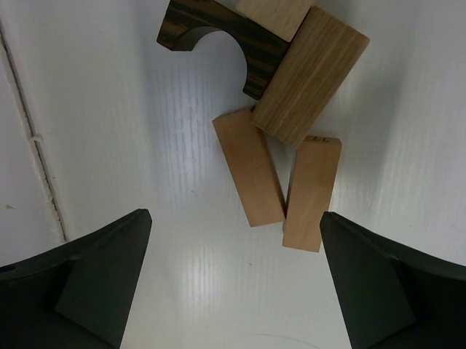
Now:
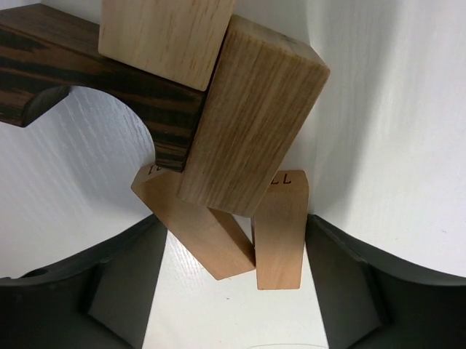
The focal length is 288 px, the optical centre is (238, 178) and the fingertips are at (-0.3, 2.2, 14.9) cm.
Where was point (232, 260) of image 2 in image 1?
[268, 206]
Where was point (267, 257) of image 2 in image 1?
[297, 209]
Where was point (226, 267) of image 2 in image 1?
[261, 213]
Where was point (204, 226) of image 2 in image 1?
[255, 165]
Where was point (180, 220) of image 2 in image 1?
[238, 156]
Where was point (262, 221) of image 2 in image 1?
[300, 167]
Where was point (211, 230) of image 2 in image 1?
[259, 171]
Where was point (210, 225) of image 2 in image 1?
[260, 165]
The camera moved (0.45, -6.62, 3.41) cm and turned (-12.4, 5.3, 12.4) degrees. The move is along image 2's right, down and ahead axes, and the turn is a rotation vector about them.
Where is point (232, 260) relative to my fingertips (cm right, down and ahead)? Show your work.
In image 1: (268, 206)
Lens distortion: small
With the camera's turn undone = (268, 206) rotated by (12.4, -5.3, -12.4) degrees = (240, 140)
Parallax in y = 140 - 260 = -120 px
Pixels from centre = 140 - 178 = -38 px
Depth = (focal length * move down - pixels from centre * move ahead) / parallax = (288 * (-6.62) - (-38) * 3.41) / (-120) = (-1906.56 - (-129.58)) / (-120) = -1776.98 / (-120) = 14.8 cm
Right of the camera = (x - centre x) * depth / focal length = (232 - 238) * 14.8 / 288 = -0.3 cm
Down from the camera = (y - centre y) * depth / focal length = (260 - 178) * 14.8 / 288 = 4.2 cm
Offset = (right, down, depth) - fingertips = (-0.3, 4.2, 14.8) - (-0.3, 2.2, 14.9) = (0.0, 2.0, -0.1) cm
Between the fingers? maybe
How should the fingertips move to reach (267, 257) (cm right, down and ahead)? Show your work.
In image 1: (297, 209)
Lens distortion: small
With the camera's turn undone = (297, 209) rotated by (12.4, -5.3, -12.4) degrees = (268, 136)
Parallax in y = 136 - 257 = -121 px
Pixels from centre = 136 - 178 = -42 px
Depth = (focal length * move down - pixels from centre * move ahead) / parallax = (288 * (-6.62) - (-42) * 3.41) / (-121) = (-1906.56 - (-143.22)) / (-121) = -1763.34 / (-121) = 14.6 cm
Right of the camera = (x - centre x) * depth / focal length = (267 - 238) * 14.6 / 288 = 1.5 cm
Down from the camera = (y - centre y) * depth / focal length = (257 - 178) * 14.6 / 288 = 4.0 cm
Offset = (right, down, depth) - fingertips = (1.5, 4.0, 14.6) - (-0.3, 2.2, 14.9) = (1.8, 1.8, -0.3) cm
Between the fingers? maybe
